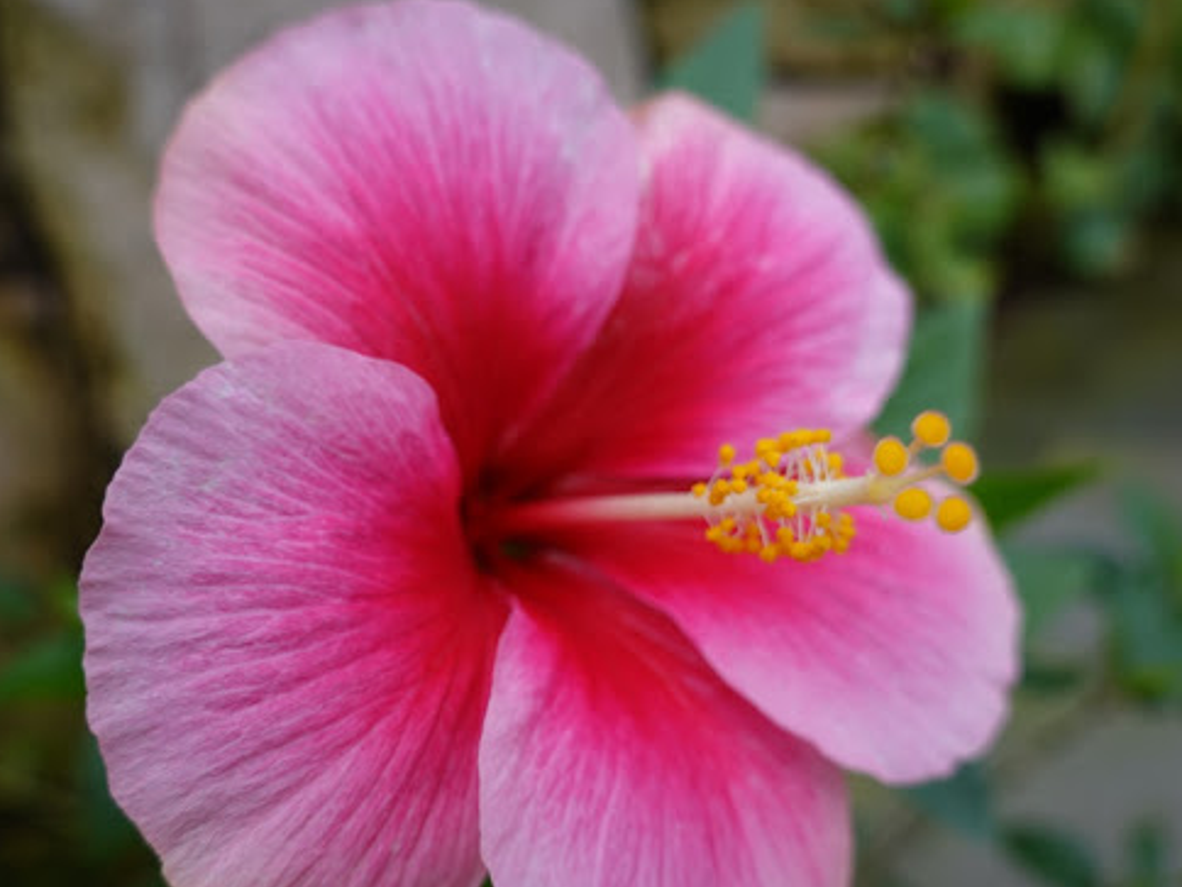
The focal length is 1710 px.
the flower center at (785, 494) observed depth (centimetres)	20
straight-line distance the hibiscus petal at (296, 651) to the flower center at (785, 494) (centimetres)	6
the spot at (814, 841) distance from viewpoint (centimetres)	21
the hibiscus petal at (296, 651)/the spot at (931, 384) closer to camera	hibiscus petal at (296, 651)
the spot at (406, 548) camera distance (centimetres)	20
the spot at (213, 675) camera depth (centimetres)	18
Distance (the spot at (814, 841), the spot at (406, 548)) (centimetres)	6
